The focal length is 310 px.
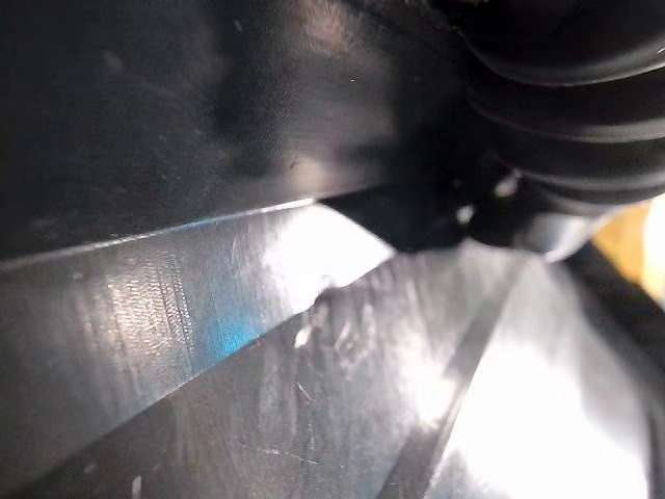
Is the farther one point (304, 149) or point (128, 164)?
point (304, 149)

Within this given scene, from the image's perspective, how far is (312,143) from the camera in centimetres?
6.7

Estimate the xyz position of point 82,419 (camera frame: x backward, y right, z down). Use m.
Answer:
(-0.067, -0.057, 0.035)

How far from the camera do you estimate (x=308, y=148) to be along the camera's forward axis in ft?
0.218

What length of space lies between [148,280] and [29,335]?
0.019 m

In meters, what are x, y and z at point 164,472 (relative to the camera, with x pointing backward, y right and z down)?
(-0.044, -0.025, 0.030)

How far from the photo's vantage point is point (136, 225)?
4.6cm

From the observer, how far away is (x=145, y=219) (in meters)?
0.047

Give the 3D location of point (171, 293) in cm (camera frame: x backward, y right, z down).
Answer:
(-6.0, -3.3, 0.7)

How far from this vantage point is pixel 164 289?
0.061m

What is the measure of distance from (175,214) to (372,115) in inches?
1.95

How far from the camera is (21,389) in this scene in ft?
0.203

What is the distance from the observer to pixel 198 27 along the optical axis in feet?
0.149

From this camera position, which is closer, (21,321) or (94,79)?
(94,79)

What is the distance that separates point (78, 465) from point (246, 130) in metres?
0.050

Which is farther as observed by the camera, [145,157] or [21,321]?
[21,321]

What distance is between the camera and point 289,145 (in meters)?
0.063

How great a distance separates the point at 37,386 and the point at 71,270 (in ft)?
0.110

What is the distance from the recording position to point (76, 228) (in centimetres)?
4.2

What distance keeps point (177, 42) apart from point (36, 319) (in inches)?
1.61
